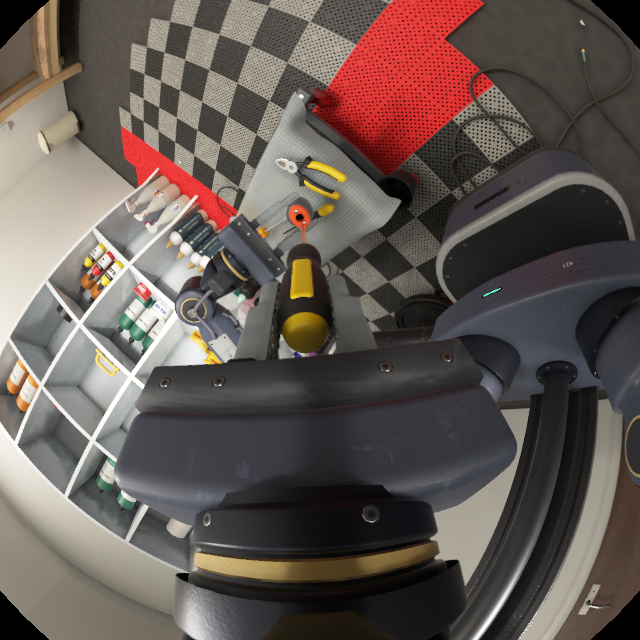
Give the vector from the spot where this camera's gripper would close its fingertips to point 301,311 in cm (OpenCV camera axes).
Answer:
(0.1, 1.4, -4.1)

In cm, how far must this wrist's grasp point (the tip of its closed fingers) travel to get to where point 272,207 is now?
24.0

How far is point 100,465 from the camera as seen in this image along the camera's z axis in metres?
0.915

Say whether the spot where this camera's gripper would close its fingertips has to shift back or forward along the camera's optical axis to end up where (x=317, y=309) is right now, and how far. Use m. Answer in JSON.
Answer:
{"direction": "back", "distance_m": 0.039}

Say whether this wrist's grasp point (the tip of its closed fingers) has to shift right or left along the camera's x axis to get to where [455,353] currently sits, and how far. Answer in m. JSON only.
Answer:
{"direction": "right", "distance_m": 0.054}

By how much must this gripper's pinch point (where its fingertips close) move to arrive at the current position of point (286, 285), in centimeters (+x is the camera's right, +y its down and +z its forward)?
(-0.9, -0.2, -1.8)

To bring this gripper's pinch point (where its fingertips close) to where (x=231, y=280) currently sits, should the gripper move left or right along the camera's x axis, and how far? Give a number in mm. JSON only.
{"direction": "left", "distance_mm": 100}

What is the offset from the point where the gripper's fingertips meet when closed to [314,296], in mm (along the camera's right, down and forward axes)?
(7, 6, -35)

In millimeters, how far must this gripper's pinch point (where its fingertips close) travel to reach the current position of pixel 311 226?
242

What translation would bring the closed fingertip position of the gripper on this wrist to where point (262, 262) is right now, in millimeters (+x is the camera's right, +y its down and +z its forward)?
(-76, -68, 204)

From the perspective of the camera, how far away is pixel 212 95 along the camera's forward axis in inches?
23.65

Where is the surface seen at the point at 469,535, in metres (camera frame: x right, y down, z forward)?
(0.821, 1.184, 0.848)

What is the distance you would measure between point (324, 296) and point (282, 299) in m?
0.023

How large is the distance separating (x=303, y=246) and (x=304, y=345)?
10.4 centimetres

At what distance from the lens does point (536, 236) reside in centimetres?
32.1

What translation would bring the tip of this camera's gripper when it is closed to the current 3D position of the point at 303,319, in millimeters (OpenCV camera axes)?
(2, 18, -44)

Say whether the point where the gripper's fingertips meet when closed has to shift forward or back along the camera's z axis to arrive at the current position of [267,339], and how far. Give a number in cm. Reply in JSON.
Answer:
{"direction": "back", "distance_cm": 5.4}

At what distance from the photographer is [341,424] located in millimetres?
57

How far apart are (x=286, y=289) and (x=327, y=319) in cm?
3.1

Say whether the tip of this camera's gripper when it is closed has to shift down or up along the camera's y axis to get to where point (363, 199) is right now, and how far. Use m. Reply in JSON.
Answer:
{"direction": "up", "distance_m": 0.188}
